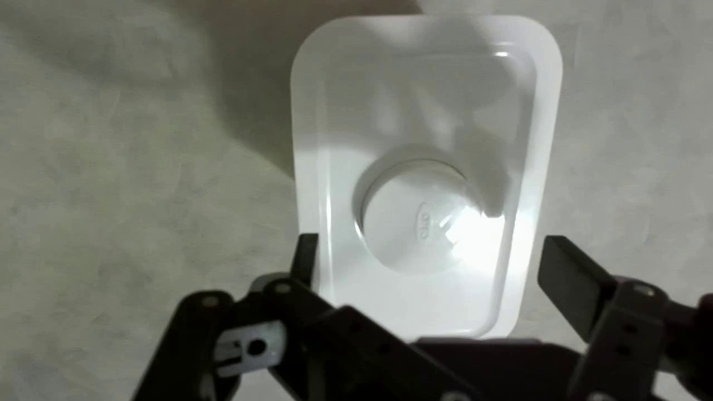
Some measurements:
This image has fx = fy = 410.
How much distance separates the camera from the round button? 17.5 centimeters
I'd like to know the width of the round button. 4.4 centimeters
